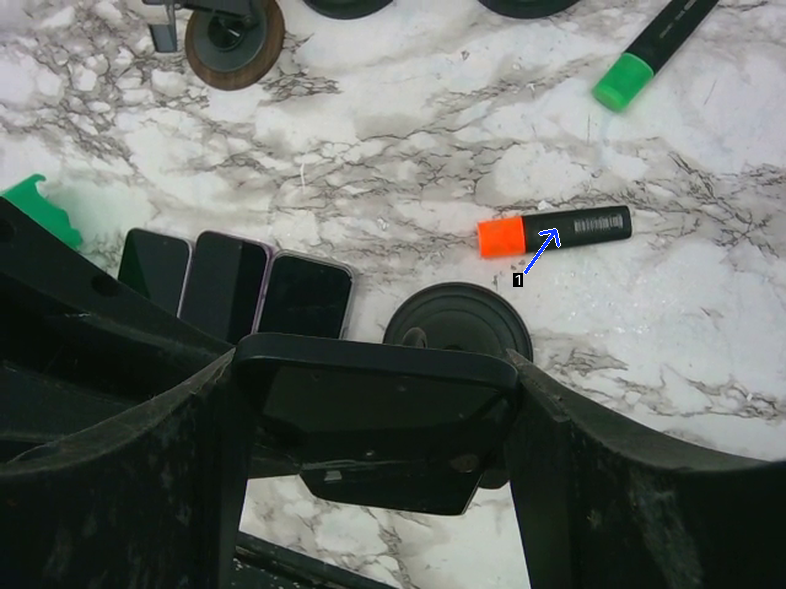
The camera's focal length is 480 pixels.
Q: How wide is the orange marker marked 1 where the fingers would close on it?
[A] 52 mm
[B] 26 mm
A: [B]
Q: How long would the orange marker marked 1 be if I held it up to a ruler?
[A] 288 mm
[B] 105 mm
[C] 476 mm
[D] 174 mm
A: [B]
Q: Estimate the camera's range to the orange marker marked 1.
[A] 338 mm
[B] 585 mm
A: [A]
